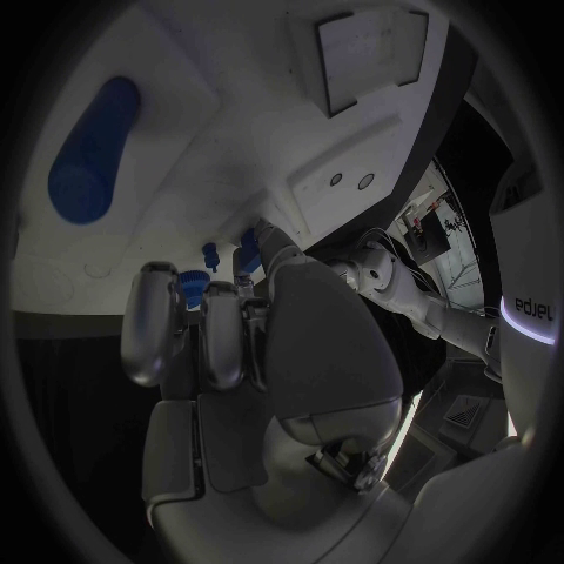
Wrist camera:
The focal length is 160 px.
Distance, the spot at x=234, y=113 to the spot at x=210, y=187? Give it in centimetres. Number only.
4.6
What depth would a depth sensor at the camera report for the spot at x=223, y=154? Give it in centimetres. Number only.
8.3
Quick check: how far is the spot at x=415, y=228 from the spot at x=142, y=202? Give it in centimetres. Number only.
184.5
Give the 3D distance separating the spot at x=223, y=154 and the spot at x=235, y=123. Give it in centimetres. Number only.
1.8
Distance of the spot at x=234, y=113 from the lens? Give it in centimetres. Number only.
6.4
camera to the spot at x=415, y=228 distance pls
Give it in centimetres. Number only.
117.0
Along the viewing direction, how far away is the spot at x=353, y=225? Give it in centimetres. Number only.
32.2
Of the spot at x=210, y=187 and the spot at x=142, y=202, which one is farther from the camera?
spot at x=210, y=187
